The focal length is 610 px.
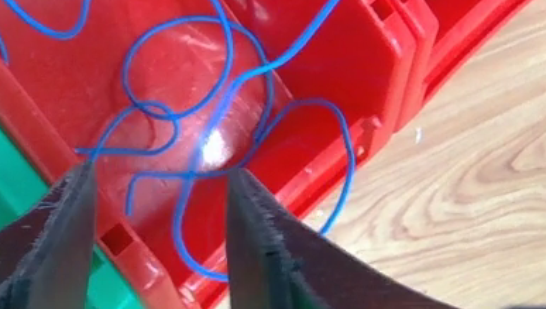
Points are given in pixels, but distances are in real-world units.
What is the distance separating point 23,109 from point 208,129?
111mm

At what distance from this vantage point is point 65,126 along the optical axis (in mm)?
228

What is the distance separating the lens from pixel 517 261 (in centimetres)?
33.5

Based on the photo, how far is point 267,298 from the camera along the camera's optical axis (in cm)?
9.1

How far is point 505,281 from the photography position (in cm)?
33.2

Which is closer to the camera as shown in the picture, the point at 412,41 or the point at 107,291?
the point at 107,291

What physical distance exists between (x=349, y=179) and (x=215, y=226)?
54 millimetres

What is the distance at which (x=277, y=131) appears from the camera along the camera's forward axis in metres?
0.265

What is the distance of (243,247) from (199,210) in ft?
0.431

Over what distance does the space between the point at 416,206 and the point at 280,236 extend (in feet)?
0.708

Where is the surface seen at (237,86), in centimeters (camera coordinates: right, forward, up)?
(-1.6, 25.9, 2.9)

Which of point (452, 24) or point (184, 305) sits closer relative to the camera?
point (184, 305)

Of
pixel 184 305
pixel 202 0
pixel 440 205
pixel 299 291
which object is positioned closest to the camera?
pixel 299 291

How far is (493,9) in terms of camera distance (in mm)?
273

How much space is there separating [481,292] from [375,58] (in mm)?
164

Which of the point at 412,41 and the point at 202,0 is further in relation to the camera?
the point at 202,0

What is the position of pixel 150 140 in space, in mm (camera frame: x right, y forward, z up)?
(-50, 245, 6)

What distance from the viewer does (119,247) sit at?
0.542 ft

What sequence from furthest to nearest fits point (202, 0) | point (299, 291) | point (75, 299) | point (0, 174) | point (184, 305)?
1. point (202, 0)
2. point (184, 305)
3. point (0, 174)
4. point (75, 299)
5. point (299, 291)

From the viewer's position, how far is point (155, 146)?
0.246 m

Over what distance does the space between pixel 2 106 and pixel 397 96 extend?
13.7 centimetres

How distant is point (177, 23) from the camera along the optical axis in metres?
0.249

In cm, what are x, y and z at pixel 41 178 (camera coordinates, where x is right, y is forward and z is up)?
(-6.2, 15.6, -0.7)
